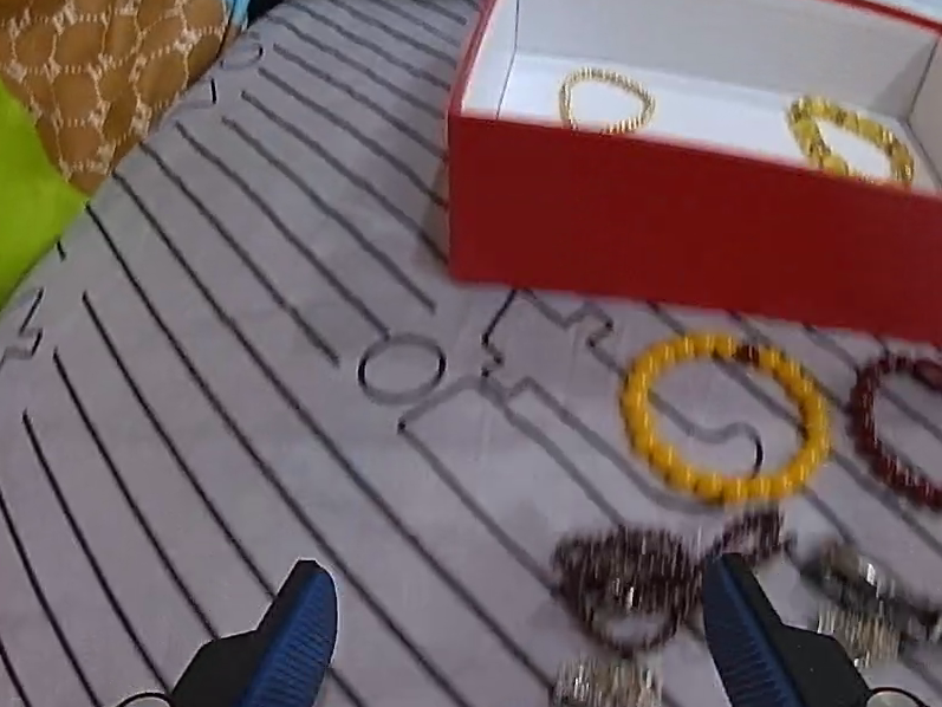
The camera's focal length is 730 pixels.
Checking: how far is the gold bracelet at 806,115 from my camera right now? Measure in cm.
32.8cm
